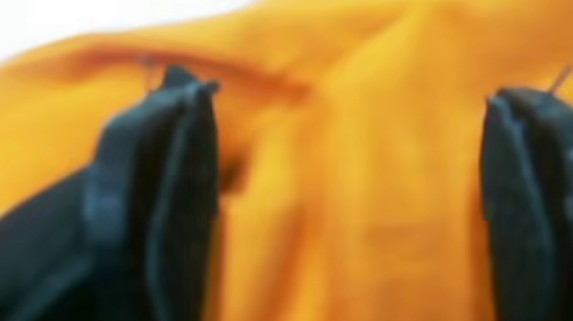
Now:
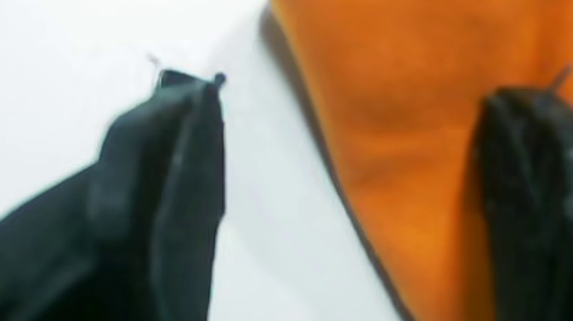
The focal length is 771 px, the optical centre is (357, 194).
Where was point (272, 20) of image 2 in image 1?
out of view
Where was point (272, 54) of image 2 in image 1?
out of view
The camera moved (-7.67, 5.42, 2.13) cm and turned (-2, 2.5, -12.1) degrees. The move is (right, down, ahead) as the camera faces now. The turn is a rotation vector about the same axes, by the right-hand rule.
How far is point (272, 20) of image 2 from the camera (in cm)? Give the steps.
Match in image 1: out of view, so can't triangulate
Depth by eye ≈ 11.5 cm
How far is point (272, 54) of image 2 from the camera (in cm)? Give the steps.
Match in image 1: out of view, so can't triangulate
Depth by eye ≈ 11.4 cm
